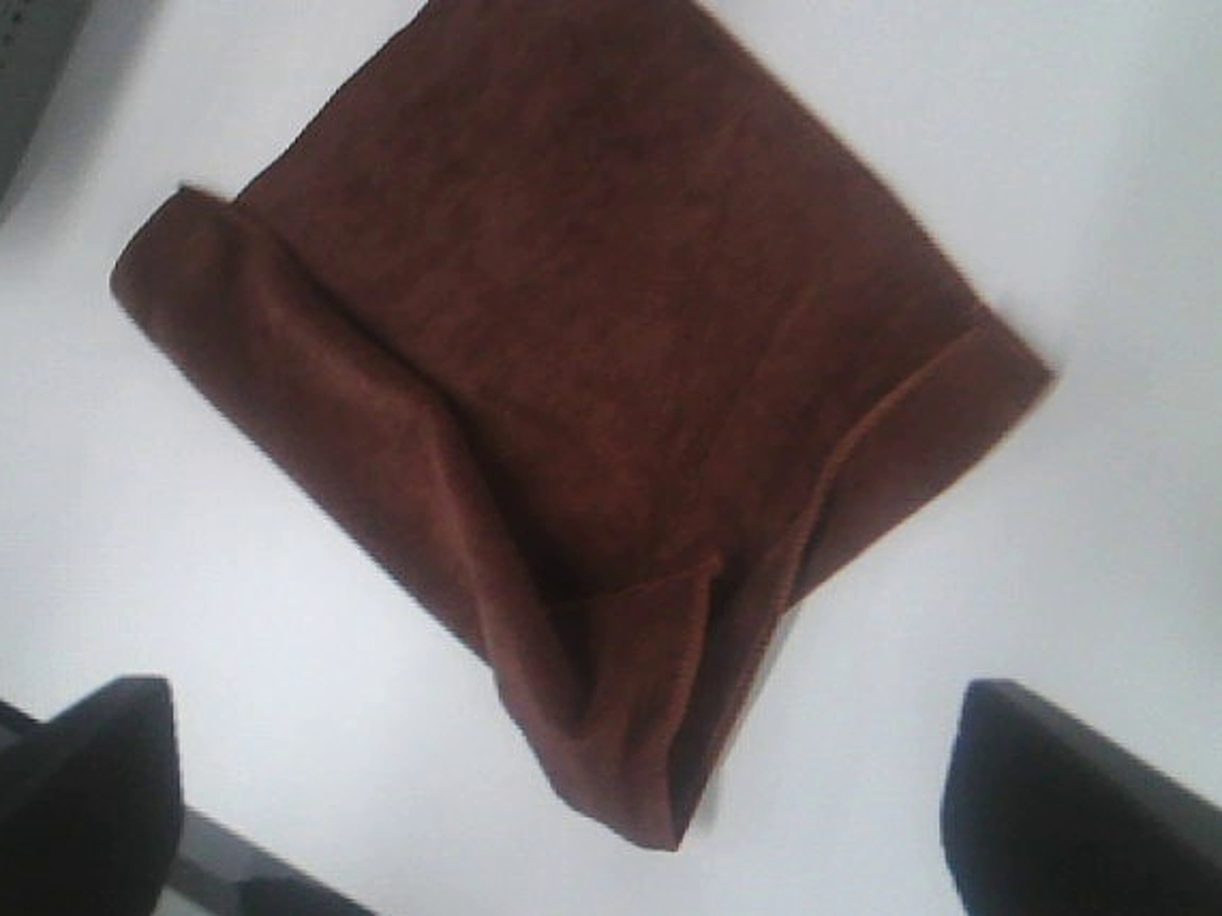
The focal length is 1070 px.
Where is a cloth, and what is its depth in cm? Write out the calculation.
Pixel: (566, 309)
Endpoints: (353, 79), (810, 589)
Apparent size = √((810 − 353)² + (589 − 79)²) = 685 px
True size ≈ 25.5 cm
Distance = focal length × true size ÷ apparent size = 1070 × 25.5 ÷ 685 = 39.8 cm
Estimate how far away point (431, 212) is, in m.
0.405
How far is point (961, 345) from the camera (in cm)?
34.0
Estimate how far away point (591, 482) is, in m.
0.383
